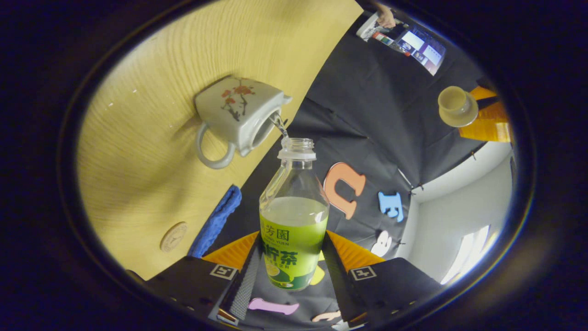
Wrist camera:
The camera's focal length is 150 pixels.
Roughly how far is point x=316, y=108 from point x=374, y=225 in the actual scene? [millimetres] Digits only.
1058

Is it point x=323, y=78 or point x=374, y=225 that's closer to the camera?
point x=323, y=78

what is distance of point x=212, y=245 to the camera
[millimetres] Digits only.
496

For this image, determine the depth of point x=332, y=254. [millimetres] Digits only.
98

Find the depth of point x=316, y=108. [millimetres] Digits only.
962

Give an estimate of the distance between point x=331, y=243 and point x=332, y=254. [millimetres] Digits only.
15

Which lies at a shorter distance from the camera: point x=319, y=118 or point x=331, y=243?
point x=331, y=243

